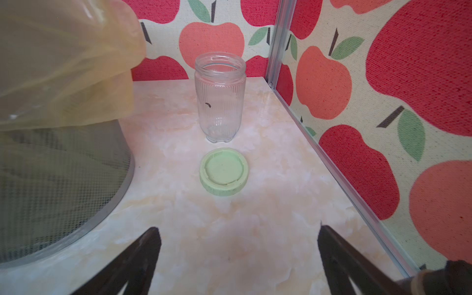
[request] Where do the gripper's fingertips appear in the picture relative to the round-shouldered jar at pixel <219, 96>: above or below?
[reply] In the picture, the gripper's fingertips are below the round-shouldered jar at pixel <219, 96>.
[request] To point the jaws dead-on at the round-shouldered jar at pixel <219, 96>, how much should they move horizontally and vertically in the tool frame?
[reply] The alignment correction needed for the round-shouldered jar at pixel <219, 96> in gripper coordinates is 2.8 centimeters left and 3.5 centimeters up.
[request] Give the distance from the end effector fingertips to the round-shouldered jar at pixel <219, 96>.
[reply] The fingertips are 18.9 centimeters from the round-shouldered jar at pixel <219, 96>.
